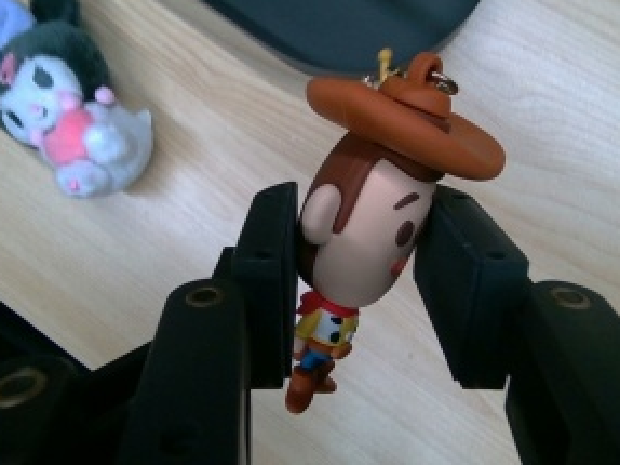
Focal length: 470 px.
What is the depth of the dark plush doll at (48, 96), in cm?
25.6
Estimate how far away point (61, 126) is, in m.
0.242
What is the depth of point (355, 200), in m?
0.089
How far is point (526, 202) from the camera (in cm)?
26.7
